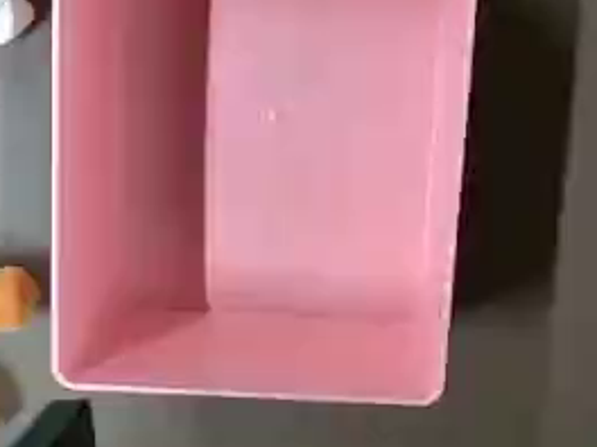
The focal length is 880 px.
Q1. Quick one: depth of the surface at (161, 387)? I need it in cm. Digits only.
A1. 56.7

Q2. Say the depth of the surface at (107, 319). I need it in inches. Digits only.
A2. 24.6

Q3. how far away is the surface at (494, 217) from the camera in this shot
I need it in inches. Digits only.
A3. 24.5

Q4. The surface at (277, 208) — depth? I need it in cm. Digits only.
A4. 63.6

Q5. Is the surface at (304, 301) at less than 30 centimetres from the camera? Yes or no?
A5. no

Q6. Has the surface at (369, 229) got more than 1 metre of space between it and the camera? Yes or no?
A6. no

